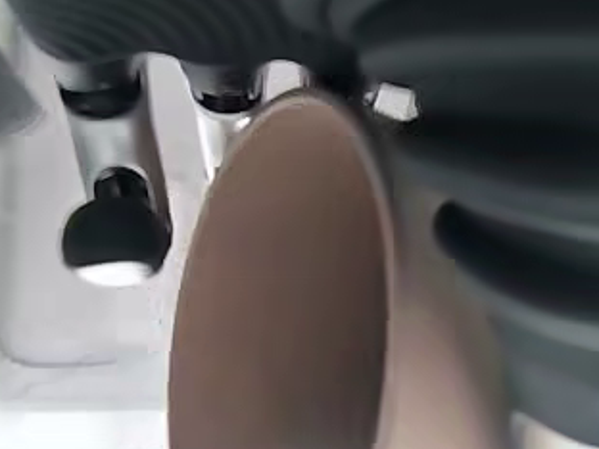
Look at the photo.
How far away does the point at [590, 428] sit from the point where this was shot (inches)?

2.3 inches

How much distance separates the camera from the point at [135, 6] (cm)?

9.1 centimetres

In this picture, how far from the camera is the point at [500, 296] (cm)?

6.0 centimetres

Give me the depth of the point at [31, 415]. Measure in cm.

73.3 centimetres

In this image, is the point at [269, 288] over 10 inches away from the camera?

no

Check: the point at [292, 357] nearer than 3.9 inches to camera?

no

